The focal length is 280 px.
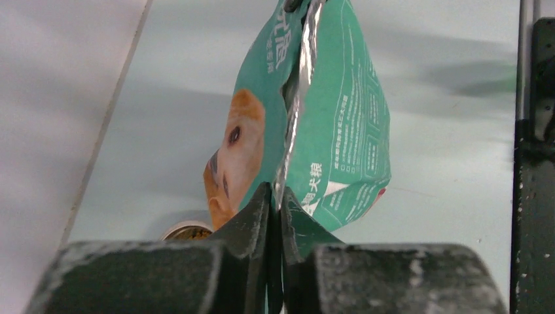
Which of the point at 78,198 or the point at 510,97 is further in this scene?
the point at 78,198

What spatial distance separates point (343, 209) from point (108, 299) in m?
0.21

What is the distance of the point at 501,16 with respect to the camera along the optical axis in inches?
17.94

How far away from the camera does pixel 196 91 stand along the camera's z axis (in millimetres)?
544

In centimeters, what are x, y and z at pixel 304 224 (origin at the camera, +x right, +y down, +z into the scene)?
(0.8, 2.2, 9.3)

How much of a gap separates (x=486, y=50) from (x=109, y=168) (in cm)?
69.6

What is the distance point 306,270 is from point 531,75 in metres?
0.55

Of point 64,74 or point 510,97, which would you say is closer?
point 510,97

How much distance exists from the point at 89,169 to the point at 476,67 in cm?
71.8

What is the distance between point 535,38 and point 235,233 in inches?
22.33

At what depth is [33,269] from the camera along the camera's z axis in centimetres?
49.5

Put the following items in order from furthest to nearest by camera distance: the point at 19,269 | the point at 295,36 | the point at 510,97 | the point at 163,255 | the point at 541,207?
the point at 19,269 > the point at 510,97 > the point at 541,207 > the point at 295,36 > the point at 163,255

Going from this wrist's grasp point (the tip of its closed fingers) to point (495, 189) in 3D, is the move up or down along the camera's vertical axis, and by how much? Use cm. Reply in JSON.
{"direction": "down", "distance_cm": 2.7}

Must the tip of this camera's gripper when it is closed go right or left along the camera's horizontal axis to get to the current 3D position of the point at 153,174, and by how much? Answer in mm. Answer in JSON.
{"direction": "left", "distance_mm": 230}

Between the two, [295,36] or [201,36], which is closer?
[295,36]

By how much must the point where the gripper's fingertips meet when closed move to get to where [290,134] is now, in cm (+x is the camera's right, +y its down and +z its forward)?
(0.7, -2.7, -3.1)

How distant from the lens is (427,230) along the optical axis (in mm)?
399

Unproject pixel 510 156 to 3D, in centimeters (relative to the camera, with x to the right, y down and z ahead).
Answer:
(33.3, -0.2, 40.1)

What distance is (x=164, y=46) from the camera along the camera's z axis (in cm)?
59.1

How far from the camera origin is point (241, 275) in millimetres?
50

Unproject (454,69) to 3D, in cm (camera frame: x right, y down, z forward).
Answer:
(28.2, -14.2, 44.9)

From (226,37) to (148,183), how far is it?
1.052ft

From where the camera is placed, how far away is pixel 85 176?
21.72 inches

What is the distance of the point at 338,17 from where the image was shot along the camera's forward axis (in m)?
0.19

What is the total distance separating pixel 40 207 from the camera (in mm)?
491

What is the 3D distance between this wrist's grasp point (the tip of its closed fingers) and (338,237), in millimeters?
305

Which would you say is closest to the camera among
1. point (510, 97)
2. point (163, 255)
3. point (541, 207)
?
point (163, 255)
